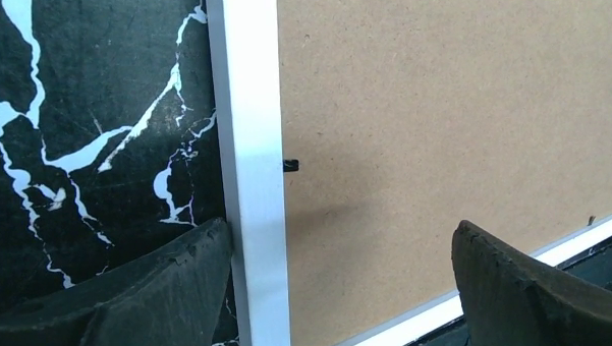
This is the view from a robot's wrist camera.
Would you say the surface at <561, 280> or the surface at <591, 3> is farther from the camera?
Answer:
The surface at <591, 3> is more distant.
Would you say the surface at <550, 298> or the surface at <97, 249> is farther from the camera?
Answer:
The surface at <97, 249> is more distant.
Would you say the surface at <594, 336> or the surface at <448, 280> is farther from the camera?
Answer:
The surface at <448, 280> is more distant.
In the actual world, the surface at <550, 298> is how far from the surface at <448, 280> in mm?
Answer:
I'd say 143 millimetres.
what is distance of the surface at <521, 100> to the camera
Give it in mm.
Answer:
About 197 millimetres from the camera.
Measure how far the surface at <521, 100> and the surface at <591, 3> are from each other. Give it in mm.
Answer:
I get 60 millimetres.
